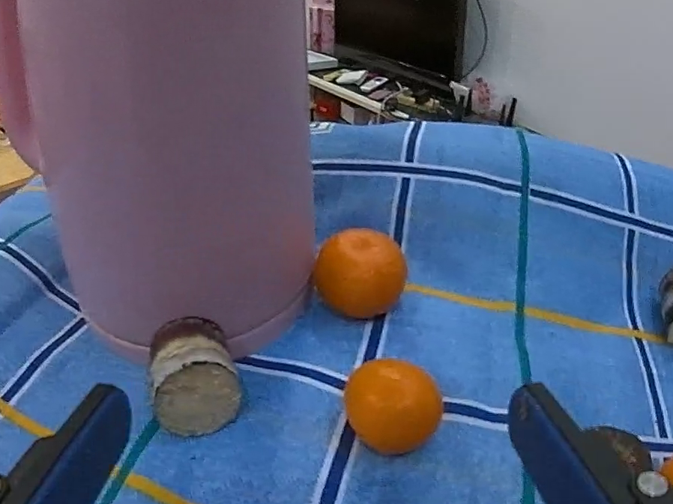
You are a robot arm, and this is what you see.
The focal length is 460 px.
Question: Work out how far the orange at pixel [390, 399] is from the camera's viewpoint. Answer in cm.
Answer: 16.0

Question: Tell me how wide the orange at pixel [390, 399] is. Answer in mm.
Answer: 36

